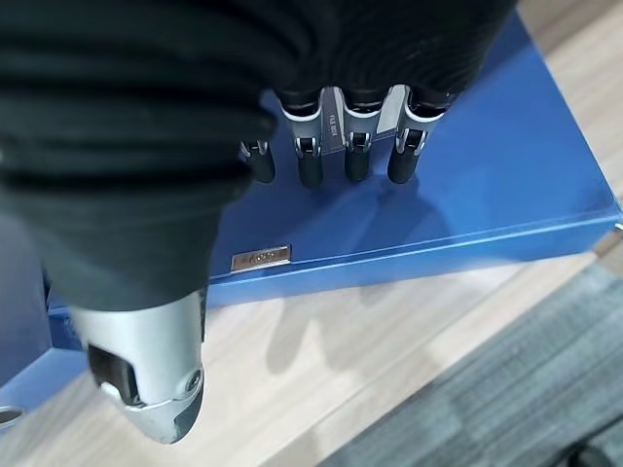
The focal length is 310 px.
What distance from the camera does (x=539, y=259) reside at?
0.179m

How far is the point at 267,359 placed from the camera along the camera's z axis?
0.684ft

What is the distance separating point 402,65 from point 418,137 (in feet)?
0.199

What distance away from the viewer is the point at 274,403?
0.645 ft

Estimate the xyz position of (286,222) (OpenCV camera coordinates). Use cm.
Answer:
(-0.5, -1.6, 18.9)

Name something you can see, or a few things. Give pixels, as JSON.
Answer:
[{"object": "blue folder", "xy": [487, 186]}, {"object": "cabinet shelf", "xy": [389, 341]}]

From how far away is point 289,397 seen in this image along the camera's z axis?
0.195 meters

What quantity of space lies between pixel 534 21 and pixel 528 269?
0.202 m

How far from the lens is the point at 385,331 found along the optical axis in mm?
189

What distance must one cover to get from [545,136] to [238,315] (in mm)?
216

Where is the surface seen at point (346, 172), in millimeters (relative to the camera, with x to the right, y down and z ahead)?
(30, -44, 182)

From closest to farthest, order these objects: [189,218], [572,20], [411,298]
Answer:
[189,218] → [411,298] → [572,20]

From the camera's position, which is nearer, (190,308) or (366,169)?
(190,308)

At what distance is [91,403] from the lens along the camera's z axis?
240 millimetres

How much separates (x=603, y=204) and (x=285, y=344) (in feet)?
0.604

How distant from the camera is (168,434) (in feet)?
0.295

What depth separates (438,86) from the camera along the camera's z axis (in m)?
0.082
